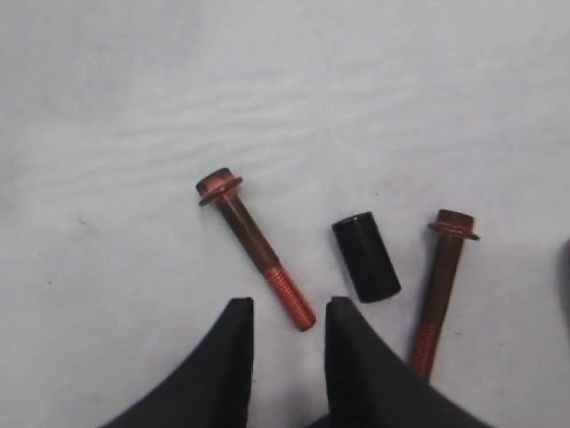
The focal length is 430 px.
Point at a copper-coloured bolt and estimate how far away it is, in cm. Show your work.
Pixel: (216, 187)
Edge pixels: (208, 176), (303, 296)
Size in the image = sqrt((303 - 208)**2 + (296 - 176)**2) = 153 px
Actual size ~ 6.3 cm
Depth = focal length * actual size / size in the image = 430 * 6.3 / 153 = 17.7 cm
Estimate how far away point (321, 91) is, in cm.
18.8
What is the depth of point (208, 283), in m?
0.178
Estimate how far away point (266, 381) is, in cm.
17.8
